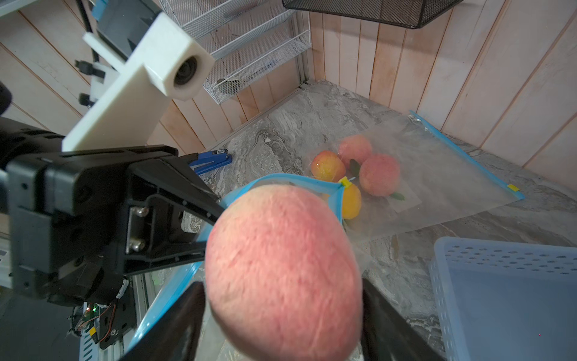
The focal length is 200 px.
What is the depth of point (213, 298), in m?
0.075
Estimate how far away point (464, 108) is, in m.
0.415
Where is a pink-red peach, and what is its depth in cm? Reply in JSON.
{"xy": [285, 287], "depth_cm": 6.9}
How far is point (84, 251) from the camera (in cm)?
10.2
